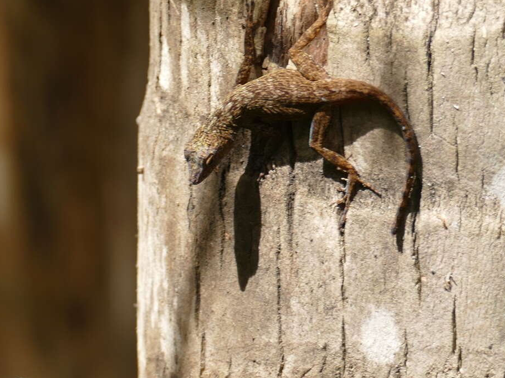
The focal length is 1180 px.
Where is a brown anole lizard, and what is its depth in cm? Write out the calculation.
Position in the image: (297, 105)
Edge pixels: (213, 112), (413, 128)
Span in pixels = sqrt((413 - 213)^2 + (128 - 112)^2) = 201 px
Real span ≈ 7.8 cm
Distance = focal length * real span / span in pixels = 1180 * 7.8 / 201 = 45.8 cm
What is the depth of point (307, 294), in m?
0.46
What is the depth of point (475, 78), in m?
0.43
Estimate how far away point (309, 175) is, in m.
0.46
